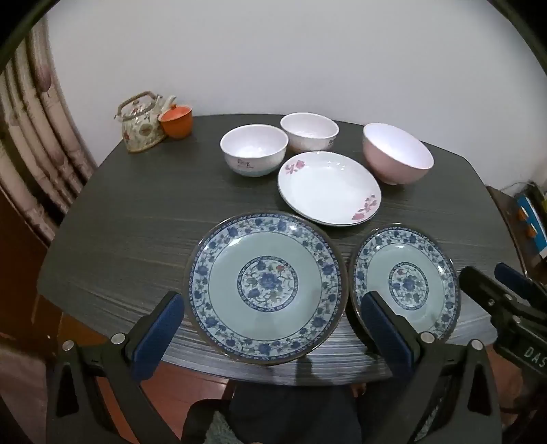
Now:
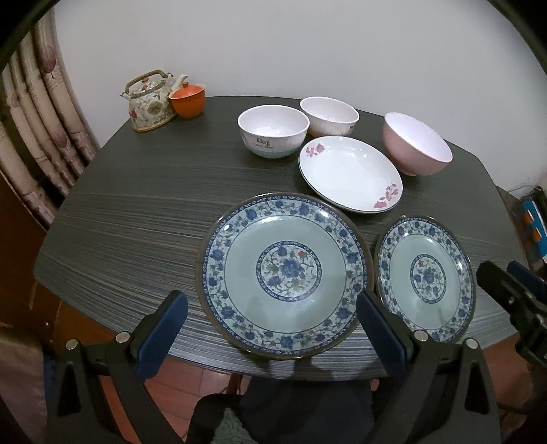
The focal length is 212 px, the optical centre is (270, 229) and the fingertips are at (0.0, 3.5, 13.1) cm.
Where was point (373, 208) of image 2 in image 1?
[351, 221]
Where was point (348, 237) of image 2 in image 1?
[323, 250]
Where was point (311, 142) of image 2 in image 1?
[291, 159]
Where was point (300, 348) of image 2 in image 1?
[276, 355]
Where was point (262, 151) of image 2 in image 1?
[243, 171]
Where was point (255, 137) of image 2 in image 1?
[236, 159]
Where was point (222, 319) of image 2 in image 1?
[206, 328]
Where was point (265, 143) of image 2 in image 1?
[246, 164]
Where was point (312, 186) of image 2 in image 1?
[290, 203]
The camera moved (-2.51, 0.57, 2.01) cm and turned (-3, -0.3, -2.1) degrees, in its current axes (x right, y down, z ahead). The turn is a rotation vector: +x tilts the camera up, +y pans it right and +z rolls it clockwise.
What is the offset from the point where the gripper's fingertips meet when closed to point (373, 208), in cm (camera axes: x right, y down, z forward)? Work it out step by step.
Same point in image 1: (351, 221)
Lens distortion: too large to triangulate
Depth by eye ~ 26.9 cm
Right of the camera ~ 14.3 cm
Down from the camera ~ -2.9 cm
Offset = (right, down, depth) - fingertips = (14.3, -2.9, 26.9) - (0.0, 3.5, 13.1) = (14.3, -6.4, 13.8) cm
Between the fingers? no
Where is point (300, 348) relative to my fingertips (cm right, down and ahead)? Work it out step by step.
Same point in image 1: (276, 355)
Lens distortion: too large to triangulate
Depth by eye ~ 17.7 cm
Right of the camera ~ 2.8 cm
Down from the camera ~ 11.4 cm
Offset = (right, down, depth) - fingertips = (2.8, 11.4, 17.7) - (0.0, 3.5, 13.1) = (2.8, 7.9, 4.6) cm
Between the fingers? no
